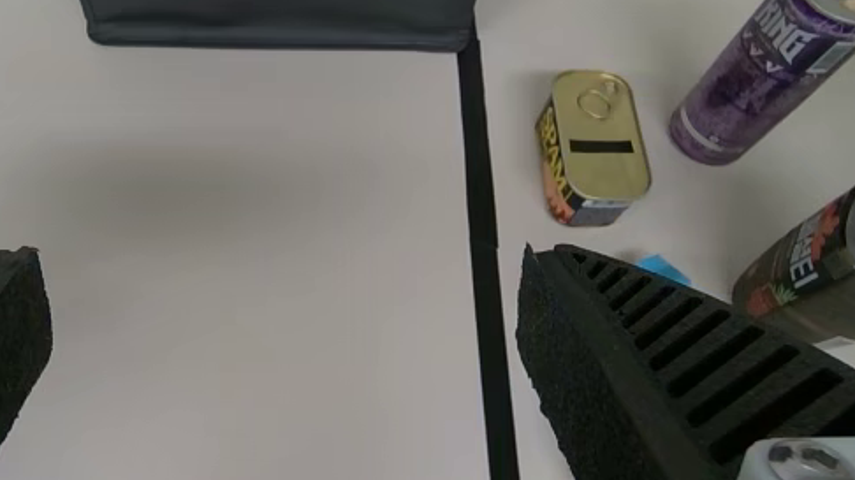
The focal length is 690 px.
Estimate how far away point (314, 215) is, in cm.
48.2
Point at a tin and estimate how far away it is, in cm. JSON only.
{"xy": [597, 162], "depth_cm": 45.1}
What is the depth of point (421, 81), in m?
0.53
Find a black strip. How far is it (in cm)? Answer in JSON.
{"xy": [470, 83], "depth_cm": 53.3}
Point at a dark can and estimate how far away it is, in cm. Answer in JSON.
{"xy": [822, 285], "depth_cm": 37.0}
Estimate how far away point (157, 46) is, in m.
0.54
